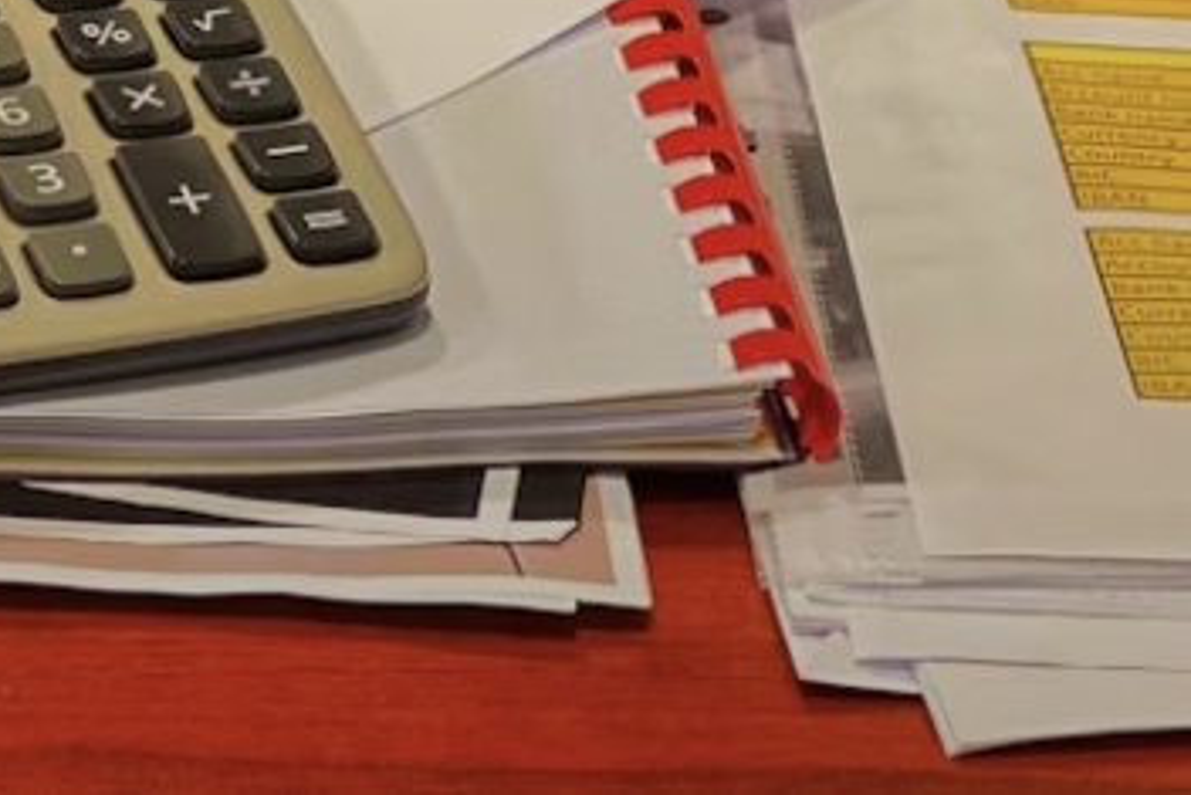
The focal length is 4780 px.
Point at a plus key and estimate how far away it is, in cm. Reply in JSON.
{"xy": [187, 211], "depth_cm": 87.3}
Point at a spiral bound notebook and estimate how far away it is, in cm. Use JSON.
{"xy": [495, 360], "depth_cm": 87.2}
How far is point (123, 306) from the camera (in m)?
0.856
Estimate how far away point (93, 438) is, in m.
0.859
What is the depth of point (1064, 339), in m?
0.904
